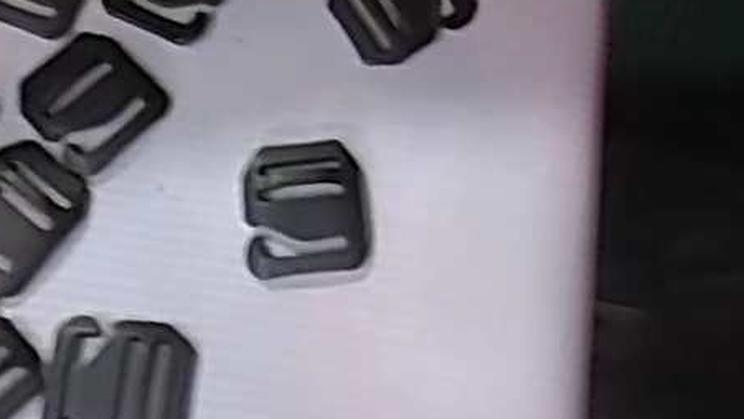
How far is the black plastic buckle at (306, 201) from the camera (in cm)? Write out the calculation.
Endpoints: (306, 142), (306, 275)
Real size ≈ 3.4 cm
Apparent size = 275 - 142 = 133 px
Focal length ≈ 1160 px
Distance = focal length · real size / apparent size = 1160 · 3.4 / 133 = 29.7 cm
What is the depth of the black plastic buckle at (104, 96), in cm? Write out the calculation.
Endpoints: (46, 139), (134, 60)
Real size ≈ 3.2 cm
Apparent size = √((134 - 46)² + (139 - 60)²) = 118 px
Distance = focal length · real size / apparent size = 1160 · 3.2 / 118 = 31.5 cm
